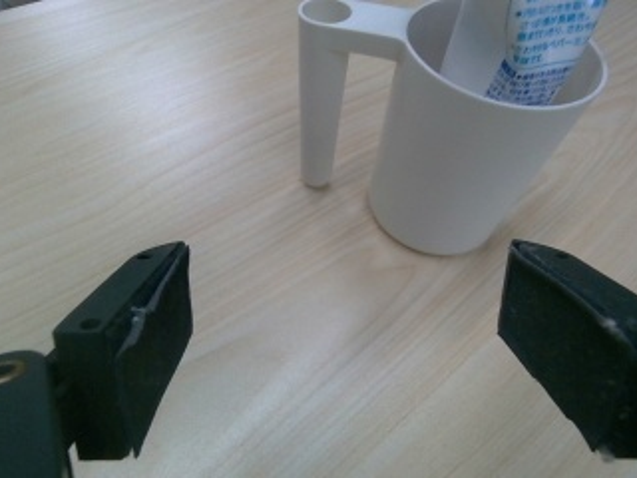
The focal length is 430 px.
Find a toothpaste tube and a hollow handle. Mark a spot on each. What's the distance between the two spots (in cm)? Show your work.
Toothpaste tube: at (532, 32), depth ≈ 12.9 cm
Hollow handle: at (343, 26), depth ≈ 16.0 cm
Offset across the image ≈ 5.7 cm
Depth offset = 16.0 - 12.9 = 3.1 cm
Straight-line distance = sqrt(offset across the image^2 + depth offset^2) = sqrt(5.7^2 + 3.1^2) = 6.5 cm
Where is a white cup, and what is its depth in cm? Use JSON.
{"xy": [466, 148], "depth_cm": 16.0}
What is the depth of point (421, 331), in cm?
20.0
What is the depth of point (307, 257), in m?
0.219
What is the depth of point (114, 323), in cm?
6.7
